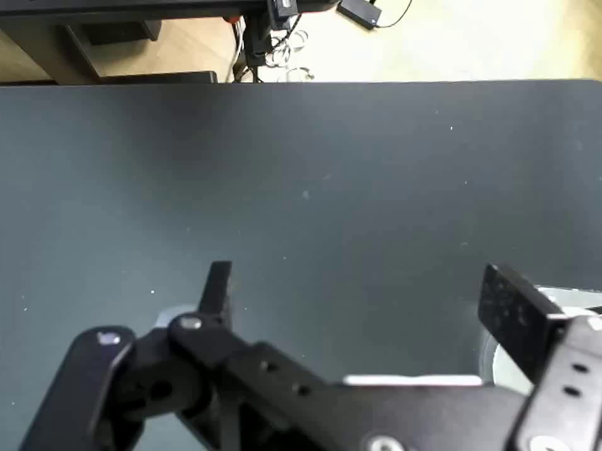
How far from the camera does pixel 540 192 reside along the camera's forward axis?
59.9cm

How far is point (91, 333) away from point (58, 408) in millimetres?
23

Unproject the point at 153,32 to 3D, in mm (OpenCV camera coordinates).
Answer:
(-391, -512, 1204)

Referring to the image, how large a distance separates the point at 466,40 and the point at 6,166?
4.795 feet

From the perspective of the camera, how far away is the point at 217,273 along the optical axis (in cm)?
14.5

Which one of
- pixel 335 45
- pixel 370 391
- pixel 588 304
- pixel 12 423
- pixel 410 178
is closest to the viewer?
pixel 370 391

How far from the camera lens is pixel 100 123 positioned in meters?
0.442

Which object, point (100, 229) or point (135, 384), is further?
point (100, 229)

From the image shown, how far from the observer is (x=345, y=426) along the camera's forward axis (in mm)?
74

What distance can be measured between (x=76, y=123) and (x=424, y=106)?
1.242 ft

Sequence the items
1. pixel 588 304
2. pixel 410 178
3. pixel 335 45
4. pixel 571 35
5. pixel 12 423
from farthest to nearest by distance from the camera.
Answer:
pixel 571 35 > pixel 335 45 > pixel 588 304 > pixel 410 178 > pixel 12 423

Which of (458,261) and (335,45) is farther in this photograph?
(335,45)

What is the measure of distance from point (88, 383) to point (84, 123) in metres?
0.409

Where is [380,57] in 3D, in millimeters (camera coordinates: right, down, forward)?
(244, -517, 1436)

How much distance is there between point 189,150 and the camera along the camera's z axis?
469mm

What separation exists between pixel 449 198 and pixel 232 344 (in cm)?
50.0

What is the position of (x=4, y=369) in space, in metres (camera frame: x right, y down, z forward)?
(-0.290, 0.141, 0.434)

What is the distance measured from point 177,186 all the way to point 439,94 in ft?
1.048

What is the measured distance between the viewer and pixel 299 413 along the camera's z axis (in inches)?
3.09

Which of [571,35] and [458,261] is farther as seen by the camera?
[571,35]

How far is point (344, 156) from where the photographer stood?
20.42 inches

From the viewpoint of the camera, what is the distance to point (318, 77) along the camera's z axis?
1388 mm

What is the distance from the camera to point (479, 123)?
56.5cm
